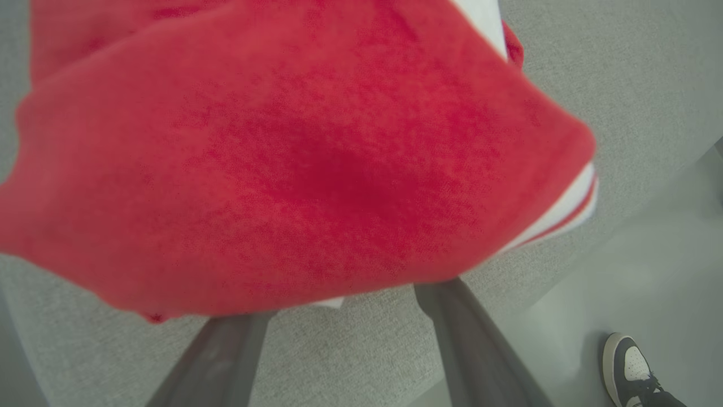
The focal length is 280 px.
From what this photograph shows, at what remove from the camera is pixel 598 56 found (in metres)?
0.166

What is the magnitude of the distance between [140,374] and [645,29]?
38.0cm

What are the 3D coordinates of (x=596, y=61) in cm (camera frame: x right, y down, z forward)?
(14.9, -10.5, 16.4)

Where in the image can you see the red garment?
(316, 170)

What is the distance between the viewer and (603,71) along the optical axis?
6.47 inches

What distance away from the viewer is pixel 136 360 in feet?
0.322

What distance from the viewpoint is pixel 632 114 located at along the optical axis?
0.167 meters

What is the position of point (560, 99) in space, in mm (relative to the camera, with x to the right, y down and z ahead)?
(112, -72, 150)

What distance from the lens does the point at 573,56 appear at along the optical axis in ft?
0.521

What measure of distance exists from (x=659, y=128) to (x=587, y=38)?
8.2 cm

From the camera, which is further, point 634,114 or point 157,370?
point 634,114

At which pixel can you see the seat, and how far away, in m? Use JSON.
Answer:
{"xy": [565, 74], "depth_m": 0.154}

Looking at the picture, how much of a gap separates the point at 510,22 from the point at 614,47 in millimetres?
90

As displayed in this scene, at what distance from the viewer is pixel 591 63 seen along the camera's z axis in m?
0.163

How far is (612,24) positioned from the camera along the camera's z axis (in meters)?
0.177

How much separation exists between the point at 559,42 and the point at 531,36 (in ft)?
0.074

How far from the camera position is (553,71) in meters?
0.152
